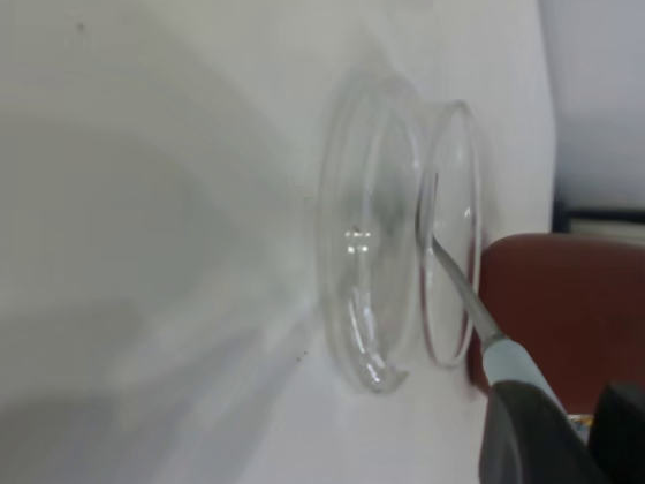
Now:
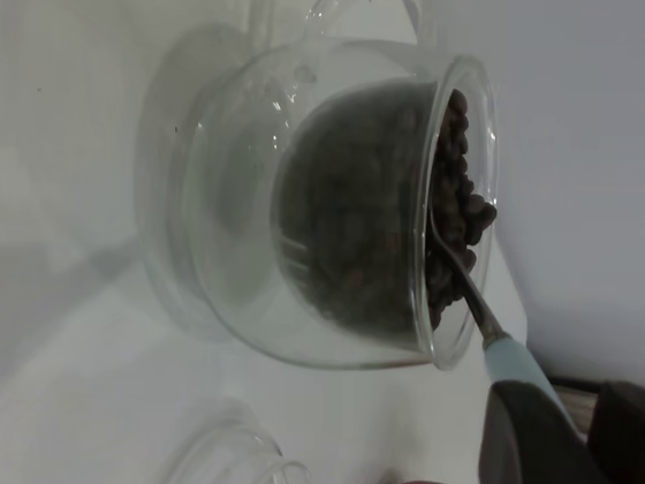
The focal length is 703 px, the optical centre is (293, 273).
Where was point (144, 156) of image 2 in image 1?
out of view
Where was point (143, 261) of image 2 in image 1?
out of view
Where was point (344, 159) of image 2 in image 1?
out of view
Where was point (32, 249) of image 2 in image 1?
out of view
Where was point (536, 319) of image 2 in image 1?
[561, 134]
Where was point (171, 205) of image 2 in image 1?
out of view
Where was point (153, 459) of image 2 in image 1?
[328, 75]
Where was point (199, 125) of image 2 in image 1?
out of view
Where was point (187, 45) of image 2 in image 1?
out of view
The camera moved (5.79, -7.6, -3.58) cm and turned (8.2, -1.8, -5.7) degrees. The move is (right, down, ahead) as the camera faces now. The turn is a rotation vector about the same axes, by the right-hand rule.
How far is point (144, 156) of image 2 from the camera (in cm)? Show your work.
Same point in image 1: out of view, so can't triangulate
Depth ≈ 19.2 cm
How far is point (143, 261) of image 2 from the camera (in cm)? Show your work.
Same point in image 1: out of view, so can't triangulate
Depth ≈ 19.5 cm
